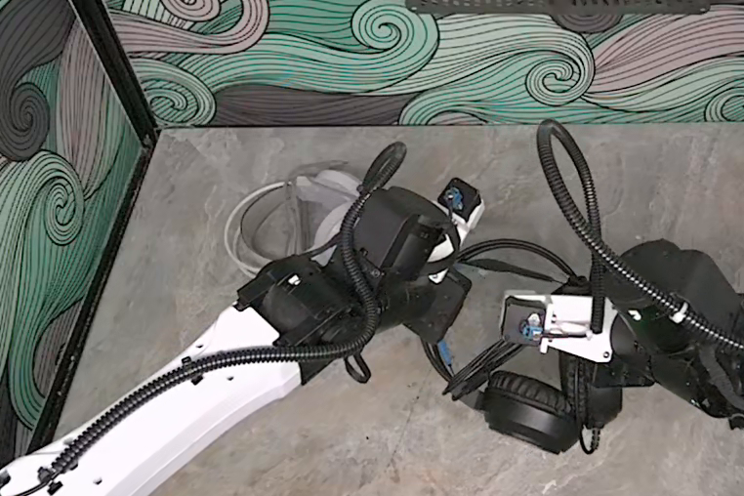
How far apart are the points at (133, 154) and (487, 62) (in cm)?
64.7
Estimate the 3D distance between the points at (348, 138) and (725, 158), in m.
0.653
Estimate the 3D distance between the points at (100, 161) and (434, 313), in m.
0.741
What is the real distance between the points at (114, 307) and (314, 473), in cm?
39.0
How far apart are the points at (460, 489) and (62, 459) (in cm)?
53.3
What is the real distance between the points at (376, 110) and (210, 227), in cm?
34.7
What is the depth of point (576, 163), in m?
0.576
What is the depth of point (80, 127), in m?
1.081
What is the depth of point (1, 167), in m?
0.890
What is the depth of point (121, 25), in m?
1.132
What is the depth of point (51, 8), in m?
1.006
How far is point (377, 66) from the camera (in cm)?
118.7
